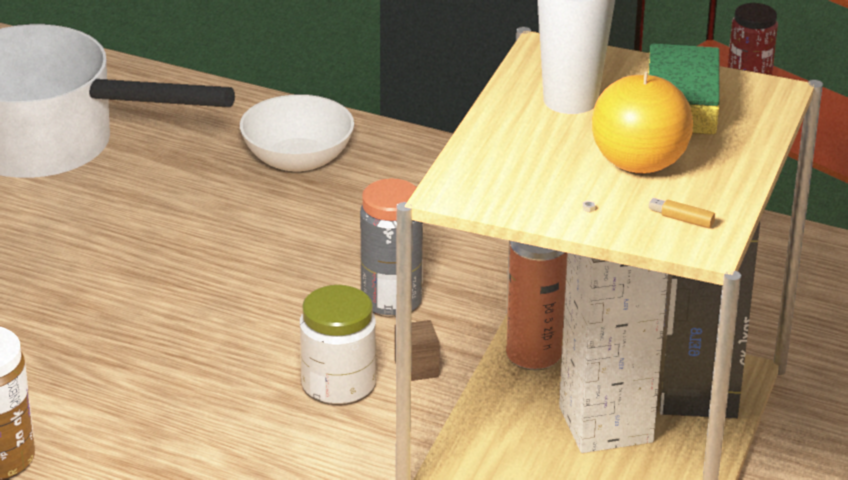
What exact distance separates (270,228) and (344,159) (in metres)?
0.154

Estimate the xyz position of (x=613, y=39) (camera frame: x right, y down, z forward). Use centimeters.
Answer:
(33.5, -35.4, 391.3)

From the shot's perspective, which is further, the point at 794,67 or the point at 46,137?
the point at 794,67

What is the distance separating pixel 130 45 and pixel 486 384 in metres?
2.505

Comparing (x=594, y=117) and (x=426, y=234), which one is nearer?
(x=594, y=117)

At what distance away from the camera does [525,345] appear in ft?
6.792

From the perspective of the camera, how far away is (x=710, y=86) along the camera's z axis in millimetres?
1859

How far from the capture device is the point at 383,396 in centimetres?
207.2

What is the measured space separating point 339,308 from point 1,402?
318 mm

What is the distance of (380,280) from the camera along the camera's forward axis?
2.147 m

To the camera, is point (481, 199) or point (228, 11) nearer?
point (481, 199)

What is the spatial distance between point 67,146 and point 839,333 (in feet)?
2.749

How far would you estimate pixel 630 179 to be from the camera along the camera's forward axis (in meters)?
1.802

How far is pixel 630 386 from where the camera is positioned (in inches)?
77.10

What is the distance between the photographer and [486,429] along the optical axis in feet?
6.614

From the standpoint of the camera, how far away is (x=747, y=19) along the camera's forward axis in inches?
142.39

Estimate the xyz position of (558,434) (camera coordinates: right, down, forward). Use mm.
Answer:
(122, 177, 2011)

